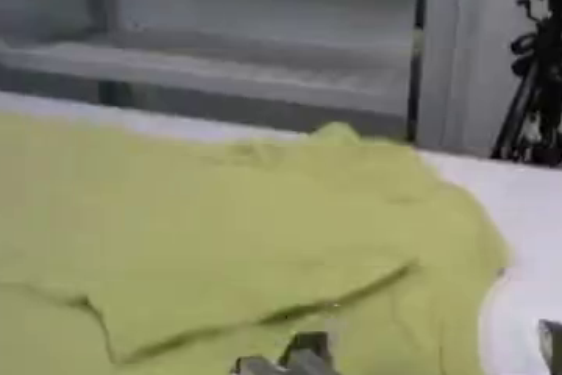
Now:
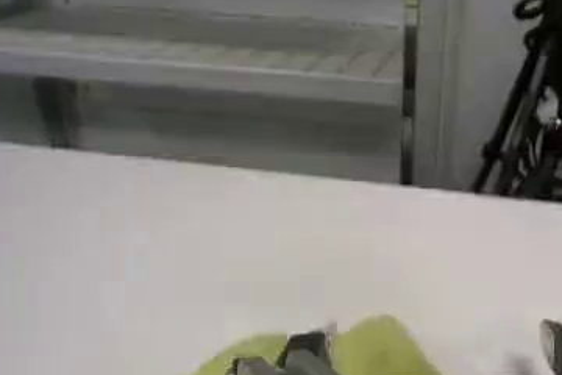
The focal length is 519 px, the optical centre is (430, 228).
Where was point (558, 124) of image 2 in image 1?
[539, 139]
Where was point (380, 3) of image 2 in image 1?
[397, 36]
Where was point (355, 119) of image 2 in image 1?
[370, 134]
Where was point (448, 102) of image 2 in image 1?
[454, 125]
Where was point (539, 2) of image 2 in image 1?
[530, 39]
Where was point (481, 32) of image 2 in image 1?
[485, 65]
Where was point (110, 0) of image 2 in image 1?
[169, 25]
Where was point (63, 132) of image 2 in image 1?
hidden
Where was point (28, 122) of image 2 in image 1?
hidden
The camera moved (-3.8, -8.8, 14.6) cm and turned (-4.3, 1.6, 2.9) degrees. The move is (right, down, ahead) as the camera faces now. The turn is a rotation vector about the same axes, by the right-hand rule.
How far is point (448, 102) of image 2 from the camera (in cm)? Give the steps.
Match in image 1: (454, 125)
Lens distortion: small
With the camera's turn undone = (454, 125) rotated by (4.3, -1.6, -2.9) degrees = (433, 83)
Disparity in y = 83 - 102 = -19 px
Pixels from centre = 83 - 228 = -145 px
Depth = (focal length * move down - pixels from centre * move ahead) / disparity = (519 * (-8.8) - (-145) * 14.6) / (-19) = (-4567.2 - (-2117)) / (-19) = -2450.2 / (-19) = 129.0 cm
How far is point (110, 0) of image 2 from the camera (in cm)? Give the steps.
Match in image 1: (169, 25)
Lens distortion: too large to triangulate
Estimated depth ≈ 114.7 cm
